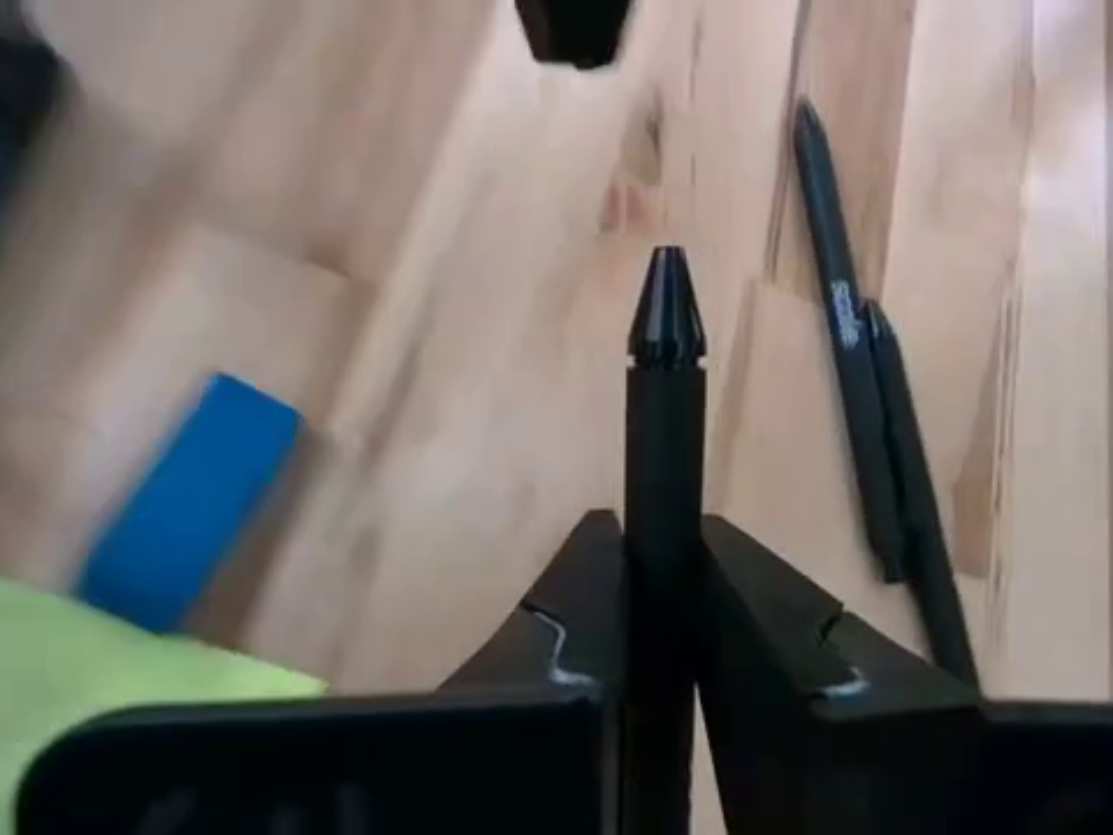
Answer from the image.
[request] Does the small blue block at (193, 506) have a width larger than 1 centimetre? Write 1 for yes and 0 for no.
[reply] 1
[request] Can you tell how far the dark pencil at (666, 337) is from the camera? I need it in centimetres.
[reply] 8.8 centimetres.
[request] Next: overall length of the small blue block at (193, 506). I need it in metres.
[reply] 0.049 metres.
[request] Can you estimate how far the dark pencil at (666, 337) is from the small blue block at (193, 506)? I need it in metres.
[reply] 0.108 metres.
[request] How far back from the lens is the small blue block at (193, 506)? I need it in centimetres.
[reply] 14.5 centimetres.
